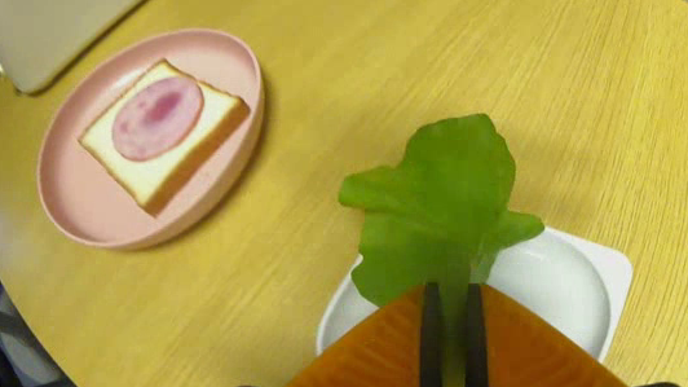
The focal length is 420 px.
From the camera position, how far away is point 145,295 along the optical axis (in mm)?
257

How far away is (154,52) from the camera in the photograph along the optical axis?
335 mm

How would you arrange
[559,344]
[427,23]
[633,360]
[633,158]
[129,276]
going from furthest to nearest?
[427,23] → [129,276] → [633,158] → [633,360] → [559,344]

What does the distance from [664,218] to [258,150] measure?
27.6 cm

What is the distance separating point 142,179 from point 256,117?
0.092m

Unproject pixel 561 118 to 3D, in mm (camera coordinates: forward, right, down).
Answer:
(259, 148, -57)

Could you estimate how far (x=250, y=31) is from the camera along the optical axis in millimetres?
370

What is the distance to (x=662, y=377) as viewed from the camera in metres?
0.165

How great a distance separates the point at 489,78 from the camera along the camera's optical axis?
0.289m

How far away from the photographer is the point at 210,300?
0.248 meters

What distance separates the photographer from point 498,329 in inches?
4.68

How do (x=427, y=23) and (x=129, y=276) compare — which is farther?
(x=427, y=23)

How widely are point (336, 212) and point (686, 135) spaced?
25.4 cm

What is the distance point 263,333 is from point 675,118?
1.069 feet

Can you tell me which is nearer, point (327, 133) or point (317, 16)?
point (327, 133)

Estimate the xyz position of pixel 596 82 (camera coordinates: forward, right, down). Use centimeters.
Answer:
(26.6, 18.8, -9.3)

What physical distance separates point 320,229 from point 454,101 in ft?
0.453

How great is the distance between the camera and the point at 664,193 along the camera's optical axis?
215mm

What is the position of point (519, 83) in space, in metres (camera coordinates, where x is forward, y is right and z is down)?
(0.280, 0.126, -0.091)

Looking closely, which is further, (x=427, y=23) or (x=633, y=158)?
(x=427, y=23)

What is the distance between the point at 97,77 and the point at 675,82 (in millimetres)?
500

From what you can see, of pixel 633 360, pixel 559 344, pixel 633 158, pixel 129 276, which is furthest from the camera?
pixel 129 276

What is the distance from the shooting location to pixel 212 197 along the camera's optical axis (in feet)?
0.835
